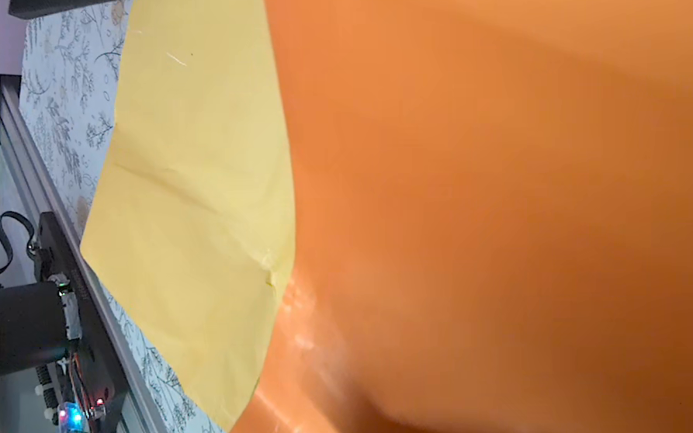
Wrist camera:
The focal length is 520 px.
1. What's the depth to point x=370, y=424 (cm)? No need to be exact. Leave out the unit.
12
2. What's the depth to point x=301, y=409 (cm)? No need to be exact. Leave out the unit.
13
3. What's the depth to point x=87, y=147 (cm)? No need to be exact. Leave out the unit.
40
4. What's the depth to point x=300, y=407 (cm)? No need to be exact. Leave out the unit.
13
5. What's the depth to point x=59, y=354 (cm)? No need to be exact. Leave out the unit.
38
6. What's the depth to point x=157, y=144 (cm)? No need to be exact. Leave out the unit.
23
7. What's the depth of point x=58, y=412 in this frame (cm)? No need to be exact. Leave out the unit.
38
